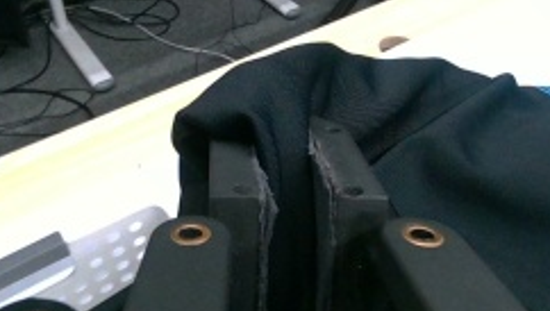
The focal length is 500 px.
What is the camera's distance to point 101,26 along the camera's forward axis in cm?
165.7

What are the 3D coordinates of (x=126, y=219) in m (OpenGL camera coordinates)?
(-0.092, -0.039, -0.299)

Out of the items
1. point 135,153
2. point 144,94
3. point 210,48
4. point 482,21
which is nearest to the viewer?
point 135,153

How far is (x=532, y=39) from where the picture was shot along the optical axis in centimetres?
58.9

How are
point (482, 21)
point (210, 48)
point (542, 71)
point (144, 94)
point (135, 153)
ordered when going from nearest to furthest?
point (135, 153) < point (542, 71) < point (482, 21) < point (144, 94) < point (210, 48)

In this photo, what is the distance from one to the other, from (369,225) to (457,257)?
0.015 m

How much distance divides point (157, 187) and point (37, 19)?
154.5cm

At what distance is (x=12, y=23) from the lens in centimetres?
133.8

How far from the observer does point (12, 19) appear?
1.325m

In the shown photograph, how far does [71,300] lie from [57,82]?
4.283 feet

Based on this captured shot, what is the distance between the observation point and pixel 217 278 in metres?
0.062

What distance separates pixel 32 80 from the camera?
145.8 centimetres

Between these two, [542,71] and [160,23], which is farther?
[160,23]

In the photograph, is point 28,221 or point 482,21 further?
point 482,21

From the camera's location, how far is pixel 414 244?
0.070 m

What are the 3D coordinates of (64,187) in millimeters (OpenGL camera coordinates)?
(-189, -29, -430)

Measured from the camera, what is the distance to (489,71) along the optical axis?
547 millimetres

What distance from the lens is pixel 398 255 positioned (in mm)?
68

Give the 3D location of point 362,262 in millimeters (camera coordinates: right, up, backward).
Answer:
(13, -16, -78)

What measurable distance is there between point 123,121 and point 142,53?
3.794 feet

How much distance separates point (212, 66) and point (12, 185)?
1155 millimetres

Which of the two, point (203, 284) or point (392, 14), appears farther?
point (392, 14)

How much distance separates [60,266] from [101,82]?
4.028ft
